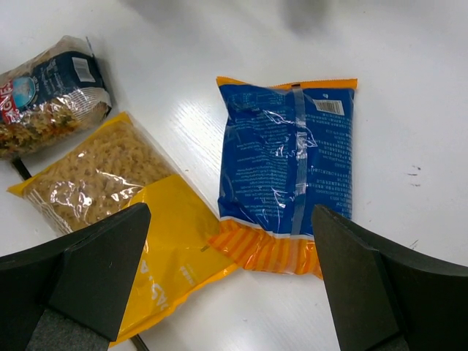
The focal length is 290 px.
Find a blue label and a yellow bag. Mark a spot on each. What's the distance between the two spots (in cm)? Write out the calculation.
Blue label: at (265, 146), depth ≈ 34.3 cm
Yellow bag: at (179, 263), depth ≈ 32.7 cm
Gap in the image plane ≈ 16.8 cm
Depth gap = 34.3 - 32.7 = 1.6 cm
Total distance = sqrt(gap in the image plane^2 + depth gap^2) = sqrt(16.8^2 + 1.6^2) = 16.9 cm
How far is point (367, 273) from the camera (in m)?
0.084
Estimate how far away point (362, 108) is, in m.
0.388
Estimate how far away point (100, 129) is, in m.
0.381
